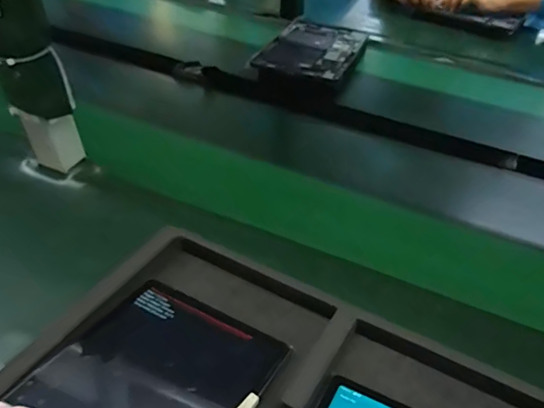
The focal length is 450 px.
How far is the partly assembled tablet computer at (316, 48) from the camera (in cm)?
88.6
